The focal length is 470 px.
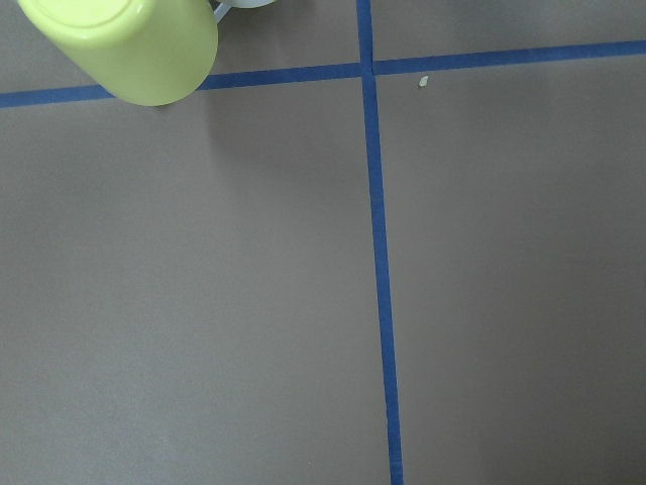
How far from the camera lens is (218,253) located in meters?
0.35

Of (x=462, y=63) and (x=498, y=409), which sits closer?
(x=462, y=63)

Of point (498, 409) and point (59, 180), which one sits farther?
point (498, 409)

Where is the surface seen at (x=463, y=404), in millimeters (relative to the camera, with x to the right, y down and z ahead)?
(110, 124, 367)

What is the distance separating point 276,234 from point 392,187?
9.3 centimetres

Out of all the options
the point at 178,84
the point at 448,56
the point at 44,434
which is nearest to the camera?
the point at 178,84

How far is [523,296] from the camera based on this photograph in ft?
1.17

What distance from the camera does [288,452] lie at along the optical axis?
369 millimetres

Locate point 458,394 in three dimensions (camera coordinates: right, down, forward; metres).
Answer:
(0.105, 0.116, 0.366)

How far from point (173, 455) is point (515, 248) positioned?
1.014 ft

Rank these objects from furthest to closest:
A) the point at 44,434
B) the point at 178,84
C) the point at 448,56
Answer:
the point at 44,434
the point at 448,56
the point at 178,84

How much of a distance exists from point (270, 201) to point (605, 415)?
311mm

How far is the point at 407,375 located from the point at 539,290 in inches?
4.71

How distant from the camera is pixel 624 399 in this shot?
36.8 centimetres

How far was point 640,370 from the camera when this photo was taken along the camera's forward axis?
1.198ft

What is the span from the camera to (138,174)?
1.124ft

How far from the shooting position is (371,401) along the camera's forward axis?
1.199ft

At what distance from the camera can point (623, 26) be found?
33.5cm

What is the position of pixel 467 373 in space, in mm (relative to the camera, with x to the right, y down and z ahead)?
(112, 99, 364)

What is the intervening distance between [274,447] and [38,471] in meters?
0.19

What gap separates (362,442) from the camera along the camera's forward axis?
1.211ft

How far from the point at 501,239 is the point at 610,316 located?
105 millimetres
